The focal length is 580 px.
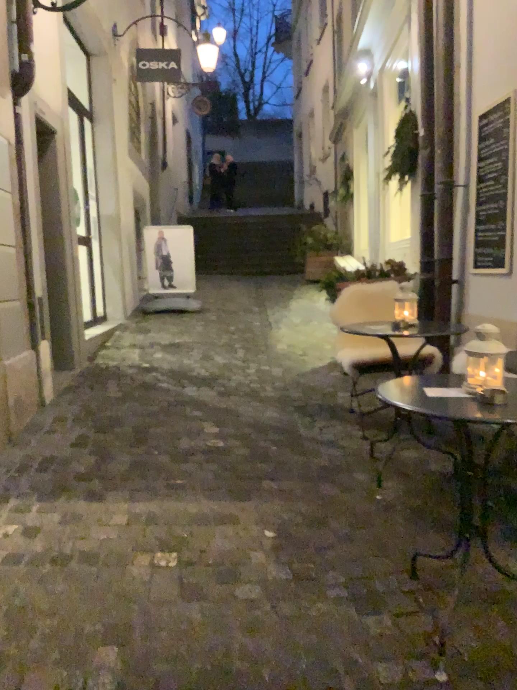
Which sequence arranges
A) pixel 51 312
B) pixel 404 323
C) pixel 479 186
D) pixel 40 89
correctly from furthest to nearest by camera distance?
pixel 51 312
pixel 40 89
pixel 479 186
pixel 404 323

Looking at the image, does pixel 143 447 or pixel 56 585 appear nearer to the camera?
pixel 56 585

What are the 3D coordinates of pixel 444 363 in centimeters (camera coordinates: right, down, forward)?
(90, 13, 278)

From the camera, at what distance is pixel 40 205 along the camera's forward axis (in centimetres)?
444

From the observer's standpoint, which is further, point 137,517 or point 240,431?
point 240,431

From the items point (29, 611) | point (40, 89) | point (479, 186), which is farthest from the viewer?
point (40, 89)

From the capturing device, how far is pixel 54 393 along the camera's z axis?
4.12 m

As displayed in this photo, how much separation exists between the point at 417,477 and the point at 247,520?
2.93 feet

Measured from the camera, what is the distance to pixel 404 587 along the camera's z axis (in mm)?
2004

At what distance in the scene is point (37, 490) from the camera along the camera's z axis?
2.68 meters

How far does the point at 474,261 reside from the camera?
3.62 meters

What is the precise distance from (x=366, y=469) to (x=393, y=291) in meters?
1.15

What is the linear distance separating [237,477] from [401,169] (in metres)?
3.15

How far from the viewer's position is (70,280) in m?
4.74

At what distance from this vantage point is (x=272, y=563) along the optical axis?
2.18 metres

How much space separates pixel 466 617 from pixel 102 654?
1.14m

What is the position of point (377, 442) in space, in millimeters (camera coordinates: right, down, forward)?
(674, 589, 3246)

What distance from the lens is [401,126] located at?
473 cm

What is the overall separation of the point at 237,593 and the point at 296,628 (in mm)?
254

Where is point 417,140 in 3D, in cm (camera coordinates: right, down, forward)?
(117, -145, 423)

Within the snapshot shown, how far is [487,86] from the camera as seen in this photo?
337cm

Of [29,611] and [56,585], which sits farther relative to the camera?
[56,585]

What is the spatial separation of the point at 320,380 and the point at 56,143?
279 centimetres
